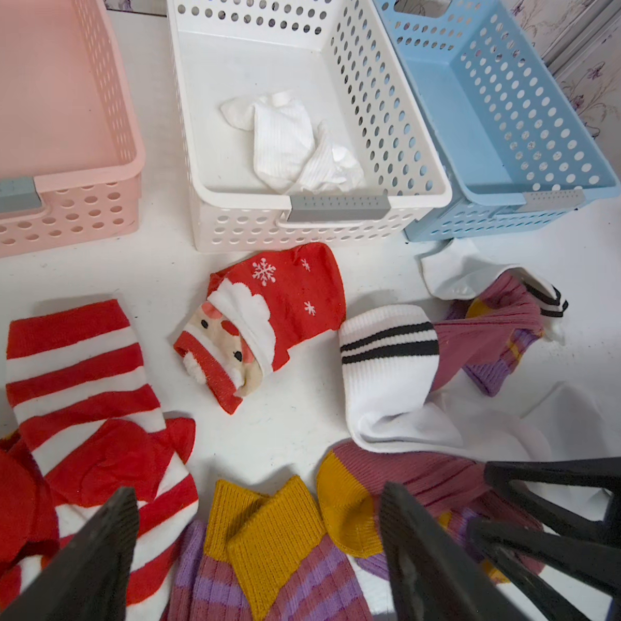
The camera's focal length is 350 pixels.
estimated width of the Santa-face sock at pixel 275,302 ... 7.8 centimeters
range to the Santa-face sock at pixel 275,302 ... 28.7 centimeters
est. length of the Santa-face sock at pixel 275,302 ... 15.6 centimeters
